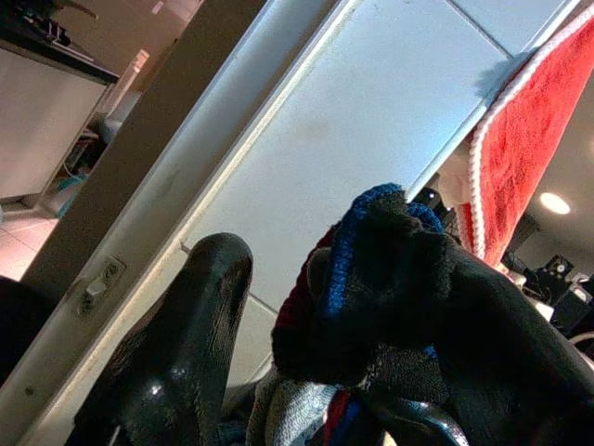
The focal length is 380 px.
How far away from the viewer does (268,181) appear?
33.4 centimetres

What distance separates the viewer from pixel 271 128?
328 millimetres

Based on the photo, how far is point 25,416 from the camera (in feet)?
1.146

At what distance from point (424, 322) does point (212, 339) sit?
0.040 metres

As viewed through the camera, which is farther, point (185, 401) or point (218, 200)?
point (218, 200)

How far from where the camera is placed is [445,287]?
72mm

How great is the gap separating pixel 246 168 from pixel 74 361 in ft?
0.779

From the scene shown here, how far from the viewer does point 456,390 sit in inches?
2.90

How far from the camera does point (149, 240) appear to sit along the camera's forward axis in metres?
0.331

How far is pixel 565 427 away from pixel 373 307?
3.4 centimetres

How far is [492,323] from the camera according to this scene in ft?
0.222

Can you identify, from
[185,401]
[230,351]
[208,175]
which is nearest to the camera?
[185,401]

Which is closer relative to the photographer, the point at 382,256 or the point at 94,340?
the point at 382,256

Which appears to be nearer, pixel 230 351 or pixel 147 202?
pixel 230 351

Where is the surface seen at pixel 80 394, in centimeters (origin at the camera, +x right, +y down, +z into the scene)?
(-20.4, 16.0, 34.8)

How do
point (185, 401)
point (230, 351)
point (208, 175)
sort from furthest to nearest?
point (208, 175), point (230, 351), point (185, 401)

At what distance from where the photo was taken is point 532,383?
60 mm

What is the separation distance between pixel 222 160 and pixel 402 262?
0.264m

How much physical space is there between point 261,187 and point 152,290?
0.436ft

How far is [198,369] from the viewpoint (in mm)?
62

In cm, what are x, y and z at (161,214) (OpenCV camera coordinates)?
(-12.1, -0.7, 32.8)

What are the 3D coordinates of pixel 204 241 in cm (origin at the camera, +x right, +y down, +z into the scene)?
(-2.3, 0.5, 9.2)
